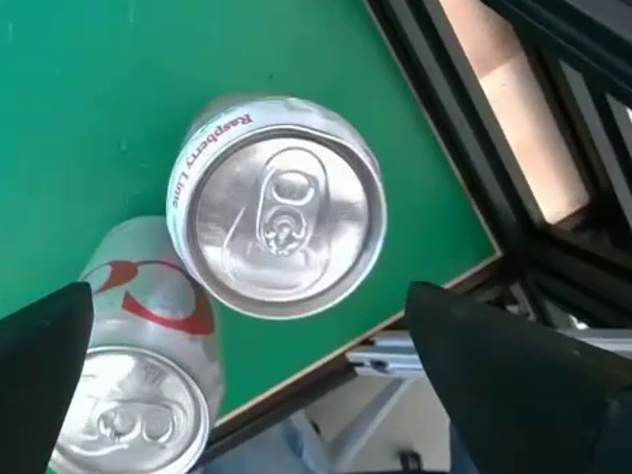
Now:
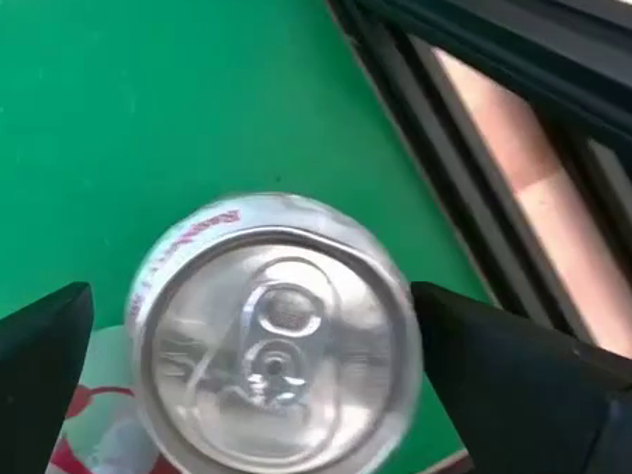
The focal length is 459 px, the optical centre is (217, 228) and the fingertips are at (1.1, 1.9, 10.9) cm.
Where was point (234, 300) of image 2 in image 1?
[251, 181]
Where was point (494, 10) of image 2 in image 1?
out of view
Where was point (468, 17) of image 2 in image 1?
out of view
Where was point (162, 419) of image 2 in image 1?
[205, 269]
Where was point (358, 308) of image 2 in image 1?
[342, 181]
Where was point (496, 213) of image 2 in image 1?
[461, 98]
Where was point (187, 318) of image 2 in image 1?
[218, 197]
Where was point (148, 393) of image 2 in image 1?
[194, 251]
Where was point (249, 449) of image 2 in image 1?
[268, 285]
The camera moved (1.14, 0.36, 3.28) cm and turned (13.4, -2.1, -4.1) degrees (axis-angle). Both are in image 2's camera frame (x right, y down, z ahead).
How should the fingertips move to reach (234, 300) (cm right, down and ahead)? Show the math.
Same point in image 1: (251, 181)
Lens distortion: small
Without the rotation = (251, 181) rotated by (-13.4, 2.1, 4.1) degrees = (268, 292)
Parallax in x = 268 - 234 = 34 px
Pixels from centre = 268 - 217 = 51 px
Depth = (focal length · move right - pixels from centre · move ahead) / parallax = (459 · 1.14 - 51 · 3.28) / 34 = (523.26 - 167.28) / 34 = 355.98 / 34 = 10.5 cm
Right of the camera = (x - centre x) · depth / focal length = (234 - 217) · 10.5 / 459 = 0.4 cm
Down from the camera = (y - centre y) · depth / focal length = (300 - 228) · 10.5 / 459 = 1.6 cm
Offset = (right, down, depth) - fingertips = (0.4, 1.6, 10.5) - (1.1, 1.9, 10.9) = (-0.7, -0.3, -0.4) cm
Is that point where the fingertips would close? yes
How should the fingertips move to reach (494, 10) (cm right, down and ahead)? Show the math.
Same point in image 1: out of view, so can't triangulate
Depth ≈ 12.4 cm
Right of the camera ≈ 7.6 cm
Down from the camera ≈ -6.0 cm
Offset = (right, down, depth) - fingertips = (7.6, -6.0, 12.4) - (1.1, 1.9, 10.9) = (6.5, -7.9, 1.5) cm
Is that point where the fingertips would close? no
